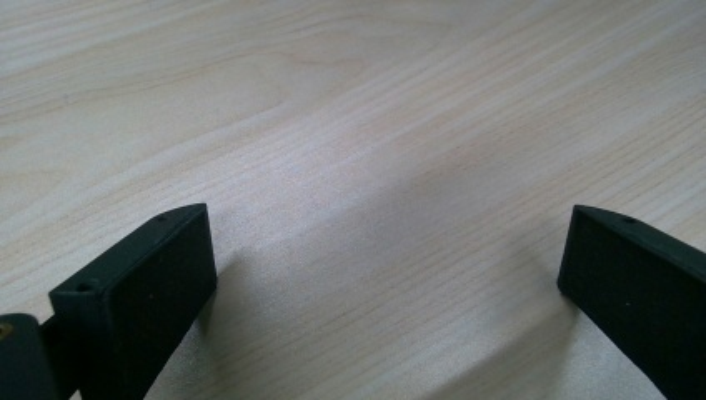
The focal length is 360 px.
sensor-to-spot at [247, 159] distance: 13 cm.
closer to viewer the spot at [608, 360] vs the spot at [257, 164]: The spot at [608, 360].
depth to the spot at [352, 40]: 15 cm.
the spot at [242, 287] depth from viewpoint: 10 cm.
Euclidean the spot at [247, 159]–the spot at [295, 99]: 3 cm.
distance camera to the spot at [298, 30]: 16 cm.
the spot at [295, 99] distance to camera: 14 cm.
